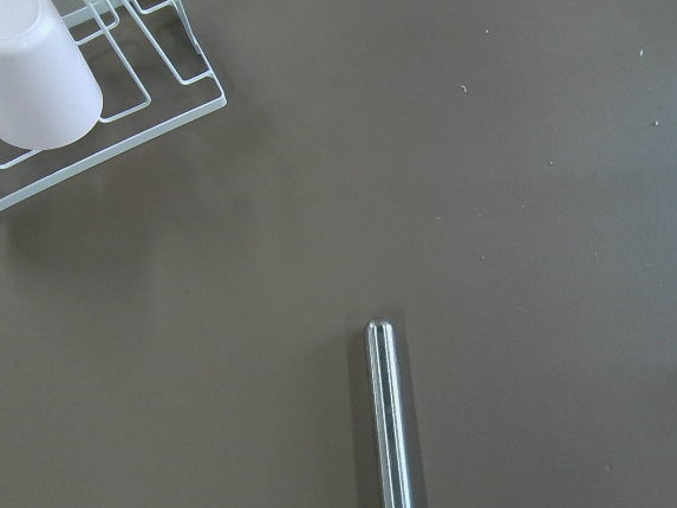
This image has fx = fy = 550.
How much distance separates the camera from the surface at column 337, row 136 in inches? roughly 18.6 inches
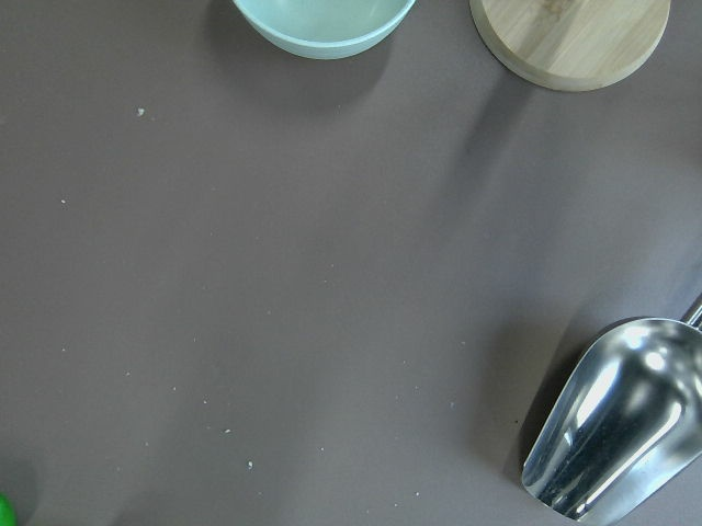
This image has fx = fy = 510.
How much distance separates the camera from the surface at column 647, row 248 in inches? roughly 14.3 inches
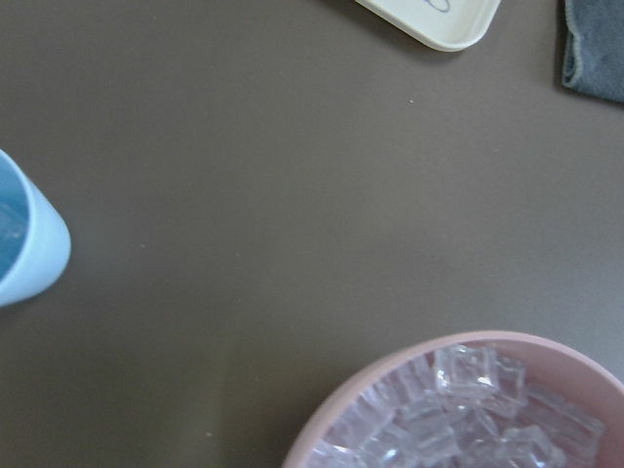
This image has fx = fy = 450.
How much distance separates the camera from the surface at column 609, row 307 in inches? roughly 12.8 inches
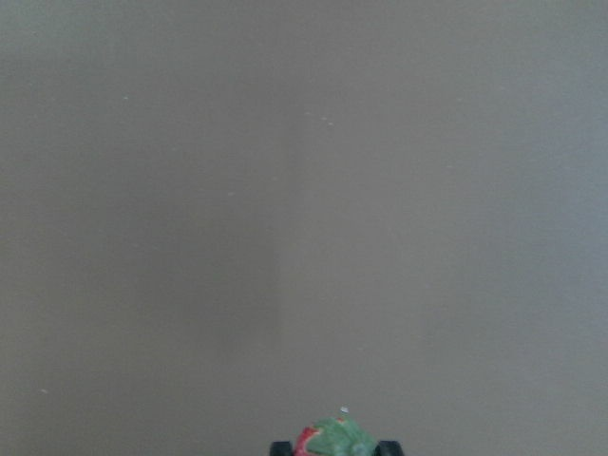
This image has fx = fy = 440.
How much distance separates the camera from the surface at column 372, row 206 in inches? roughly 9.4 inches
